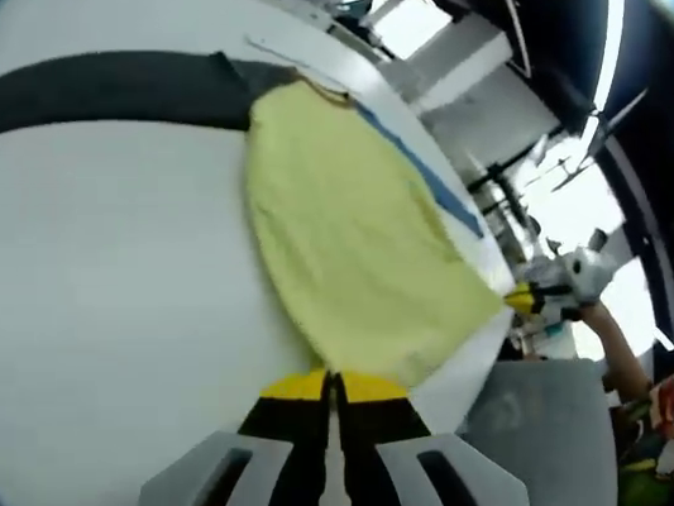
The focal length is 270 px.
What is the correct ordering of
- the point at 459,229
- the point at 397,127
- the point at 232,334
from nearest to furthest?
the point at 232,334
the point at 459,229
the point at 397,127

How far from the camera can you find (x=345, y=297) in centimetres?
18.2

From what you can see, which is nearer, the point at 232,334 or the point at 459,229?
the point at 232,334

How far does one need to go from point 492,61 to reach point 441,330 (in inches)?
199.41

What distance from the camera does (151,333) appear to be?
0.10m

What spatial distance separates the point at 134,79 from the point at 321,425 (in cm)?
27.1

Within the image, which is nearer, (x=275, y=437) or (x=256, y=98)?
(x=275, y=437)

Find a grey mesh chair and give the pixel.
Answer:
(549, 429)

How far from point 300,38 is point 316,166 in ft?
1.74

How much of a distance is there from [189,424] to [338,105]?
42.0 centimetres

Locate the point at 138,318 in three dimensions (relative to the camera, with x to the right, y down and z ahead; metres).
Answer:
(-0.089, 0.029, 0.094)

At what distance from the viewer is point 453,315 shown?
0.28 meters

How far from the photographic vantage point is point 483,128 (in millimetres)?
3857

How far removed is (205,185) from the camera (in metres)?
0.15

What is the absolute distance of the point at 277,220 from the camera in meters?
0.17

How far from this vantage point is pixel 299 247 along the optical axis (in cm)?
17.3

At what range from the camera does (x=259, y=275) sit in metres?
0.15

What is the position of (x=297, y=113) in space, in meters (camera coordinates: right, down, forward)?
(-0.043, -0.156, 0.269)
